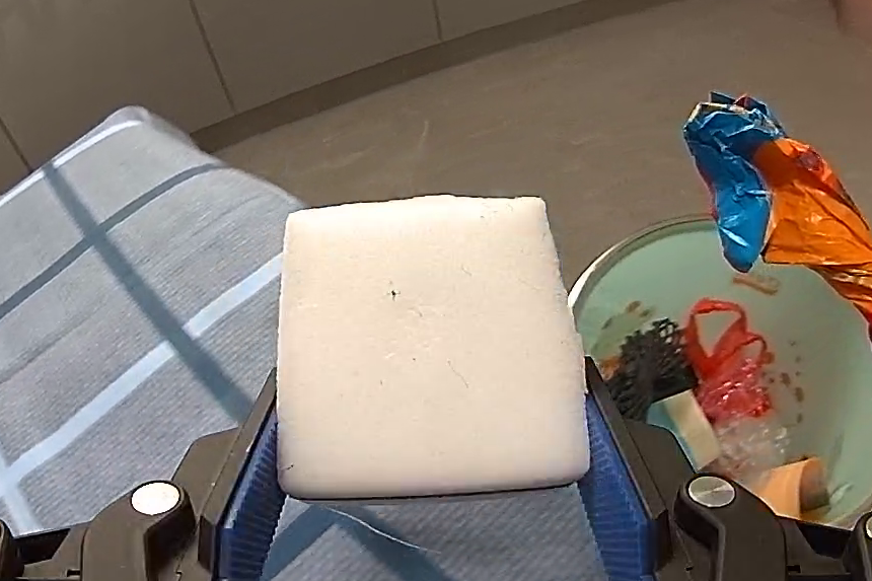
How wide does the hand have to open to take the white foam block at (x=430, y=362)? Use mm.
Approximately 53 mm.
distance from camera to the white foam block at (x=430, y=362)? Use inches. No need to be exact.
Depth: 4 in.
